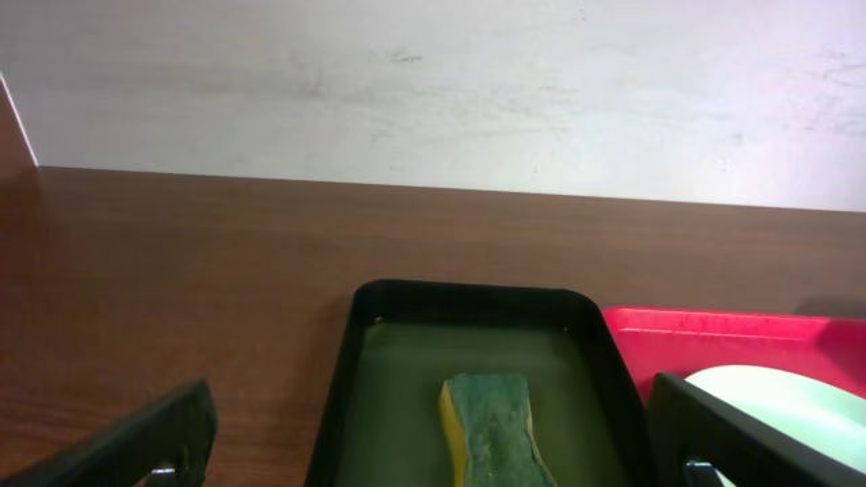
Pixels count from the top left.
- Relative to the TCP, is the white plate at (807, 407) off to the right? Return a boolean.
- True
- Tell me whether the hand should shift up or down, as the wrist camera sees it, to point at the white plate. Reply in plain English.
- In my own camera frame, to point at the white plate I have to go down.
- Side offset from my fingertips to the red tray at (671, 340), in centimeters? A rough figure will do. Reply in plain English.
- Measured sideways from the fingers, the position of the red tray is 20 centimeters to the right.
- Need to align with the sponge: what's my horizontal and vertical correction, in centimeters? A rough figure will do. Reply in plain English.
- The in-plane displacement between the gripper axis and the sponge amounts to 3 centimeters to the right and 13 centimeters down.
